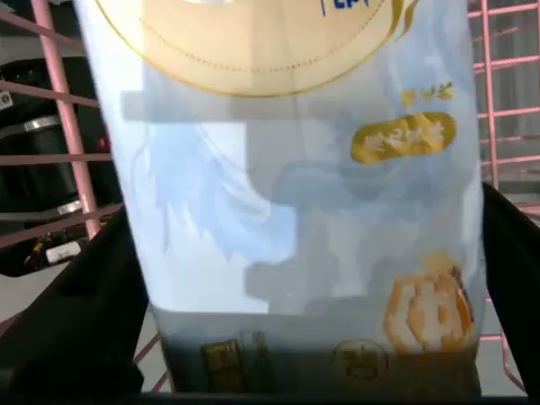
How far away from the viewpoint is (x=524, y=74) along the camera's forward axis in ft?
2.135

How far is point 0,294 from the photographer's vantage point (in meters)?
0.613

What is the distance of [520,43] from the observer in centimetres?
63.9

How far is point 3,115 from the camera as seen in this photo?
59.1cm

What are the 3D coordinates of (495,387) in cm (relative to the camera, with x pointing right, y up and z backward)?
(46.2, -38.0, -72.7)

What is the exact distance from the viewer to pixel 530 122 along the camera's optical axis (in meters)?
0.665

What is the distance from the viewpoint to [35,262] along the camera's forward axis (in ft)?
2.137

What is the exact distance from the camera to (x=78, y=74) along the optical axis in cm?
56.6

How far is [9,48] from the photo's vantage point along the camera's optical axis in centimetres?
53.0

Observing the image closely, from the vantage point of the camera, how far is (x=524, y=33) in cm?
63.4

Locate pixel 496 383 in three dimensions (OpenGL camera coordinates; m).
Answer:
(0.464, -0.370, -0.727)
